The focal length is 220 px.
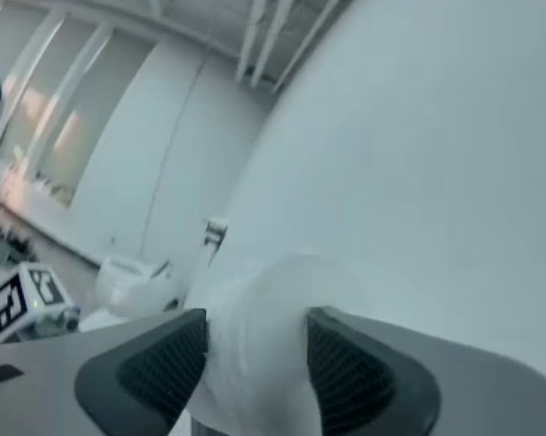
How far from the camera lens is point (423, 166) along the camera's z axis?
0.192m

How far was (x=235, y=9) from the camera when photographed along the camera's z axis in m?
1.619

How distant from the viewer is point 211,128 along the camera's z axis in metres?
2.164

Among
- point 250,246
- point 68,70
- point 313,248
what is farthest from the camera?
point 68,70

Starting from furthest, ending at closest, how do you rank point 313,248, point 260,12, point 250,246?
point 260,12 > point 250,246 > point 313,248

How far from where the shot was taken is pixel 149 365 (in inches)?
2.54

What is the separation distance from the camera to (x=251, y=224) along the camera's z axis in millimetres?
783

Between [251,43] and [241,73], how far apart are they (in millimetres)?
484

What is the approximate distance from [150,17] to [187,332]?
3325mm

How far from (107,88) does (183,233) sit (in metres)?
1.829

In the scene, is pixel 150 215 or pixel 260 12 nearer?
pixel 260 12

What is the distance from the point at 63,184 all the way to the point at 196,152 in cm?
146.4

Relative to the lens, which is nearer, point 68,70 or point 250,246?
point 250,246

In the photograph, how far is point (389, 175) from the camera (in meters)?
0.235

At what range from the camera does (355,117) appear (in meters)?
0.372

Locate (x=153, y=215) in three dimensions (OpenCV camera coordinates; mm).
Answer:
(-1143, -7, 1976)

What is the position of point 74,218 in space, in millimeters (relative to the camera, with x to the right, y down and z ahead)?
(-1935, 47, 1737)

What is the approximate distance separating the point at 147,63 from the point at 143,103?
1.761ft

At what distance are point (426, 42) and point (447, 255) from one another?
30.8 cm

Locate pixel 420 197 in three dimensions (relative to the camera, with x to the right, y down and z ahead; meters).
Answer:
(0.134, -0.016, 0.184)

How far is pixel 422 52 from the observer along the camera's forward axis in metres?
0.239

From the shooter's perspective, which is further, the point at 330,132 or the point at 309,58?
the point at 309,58

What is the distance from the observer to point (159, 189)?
6.544ft
